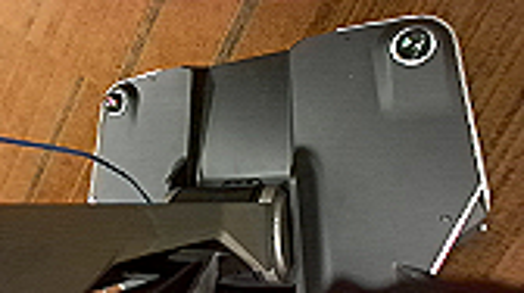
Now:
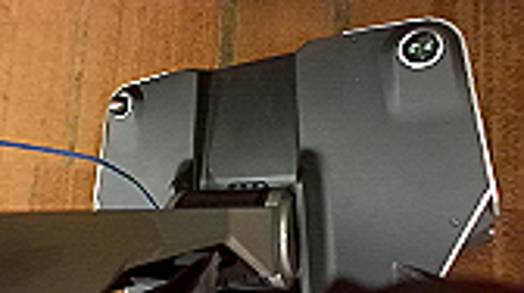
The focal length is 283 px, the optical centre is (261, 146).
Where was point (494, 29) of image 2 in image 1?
out of view
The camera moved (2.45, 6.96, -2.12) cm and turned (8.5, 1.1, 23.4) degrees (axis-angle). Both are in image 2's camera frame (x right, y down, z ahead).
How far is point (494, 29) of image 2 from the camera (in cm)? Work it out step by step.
Match in image 1: out of view, so can't triangulate
Estimated depth ≈ 58.7 cm
